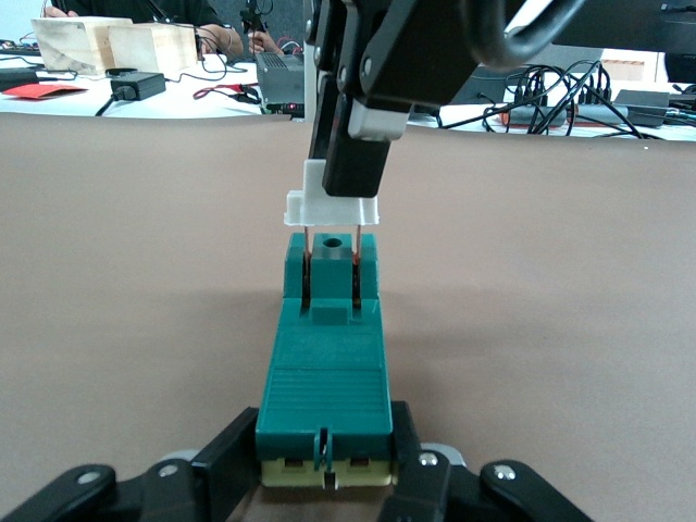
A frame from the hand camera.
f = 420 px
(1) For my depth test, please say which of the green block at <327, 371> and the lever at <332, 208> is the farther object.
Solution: lever
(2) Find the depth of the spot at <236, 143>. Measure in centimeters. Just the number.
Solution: 48
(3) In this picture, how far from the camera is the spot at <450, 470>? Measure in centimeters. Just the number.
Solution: 12
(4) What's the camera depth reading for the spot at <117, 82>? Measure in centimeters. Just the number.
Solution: 66
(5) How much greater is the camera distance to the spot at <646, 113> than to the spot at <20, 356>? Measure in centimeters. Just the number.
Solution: 51
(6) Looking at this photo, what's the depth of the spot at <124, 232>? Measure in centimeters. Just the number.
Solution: 29
